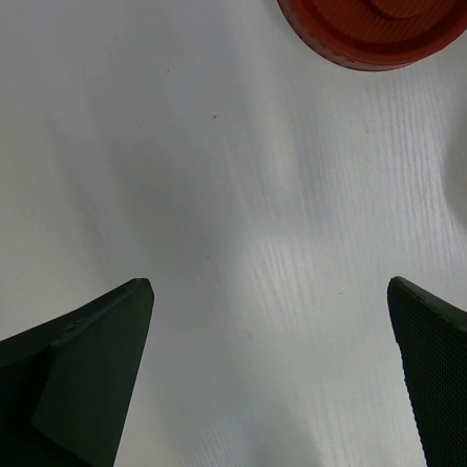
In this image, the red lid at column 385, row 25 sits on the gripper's right.
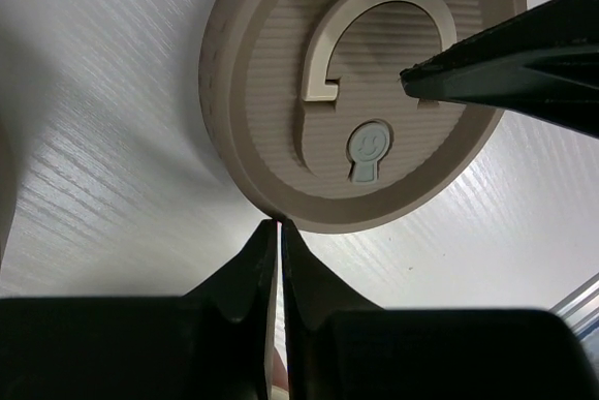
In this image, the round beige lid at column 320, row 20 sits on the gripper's right.
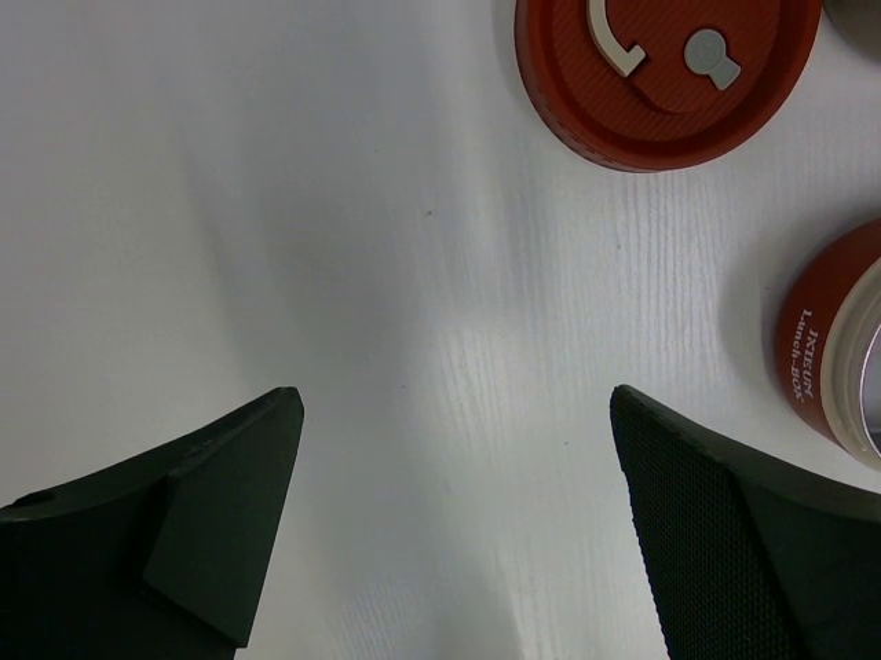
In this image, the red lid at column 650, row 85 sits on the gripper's right.
